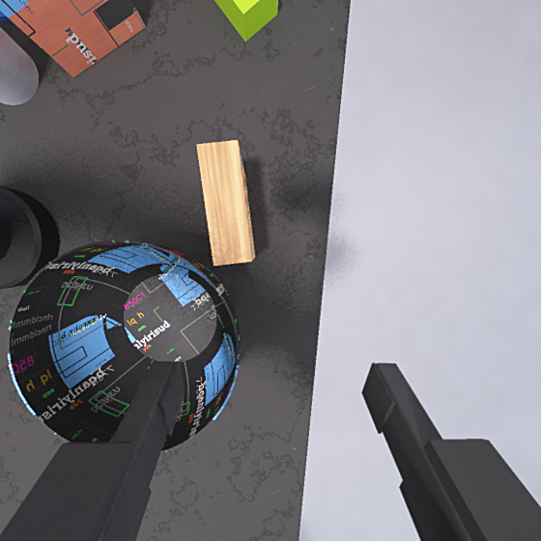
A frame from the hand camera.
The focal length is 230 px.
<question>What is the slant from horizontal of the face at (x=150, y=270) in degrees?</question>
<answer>49 degrees</answer>
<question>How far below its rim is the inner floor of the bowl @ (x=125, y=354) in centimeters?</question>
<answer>7.4 cm</answer>
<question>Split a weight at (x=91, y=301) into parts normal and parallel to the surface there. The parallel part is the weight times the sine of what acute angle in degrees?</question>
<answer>63 degrees</answer>
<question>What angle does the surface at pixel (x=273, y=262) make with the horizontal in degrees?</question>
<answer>0 degrees</answer>
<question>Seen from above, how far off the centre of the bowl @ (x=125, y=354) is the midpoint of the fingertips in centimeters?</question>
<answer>9.5 cm</answer>
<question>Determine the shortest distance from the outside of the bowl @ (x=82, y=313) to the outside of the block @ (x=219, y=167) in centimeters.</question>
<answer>0.7 cm</answer>
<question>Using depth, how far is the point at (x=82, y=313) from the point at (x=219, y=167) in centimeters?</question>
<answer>16.6 cm</answer>
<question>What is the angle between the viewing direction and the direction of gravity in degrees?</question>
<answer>6 degrees</answer>
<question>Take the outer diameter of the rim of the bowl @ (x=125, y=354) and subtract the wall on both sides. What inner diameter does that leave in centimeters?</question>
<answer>14.3 cm</answer>
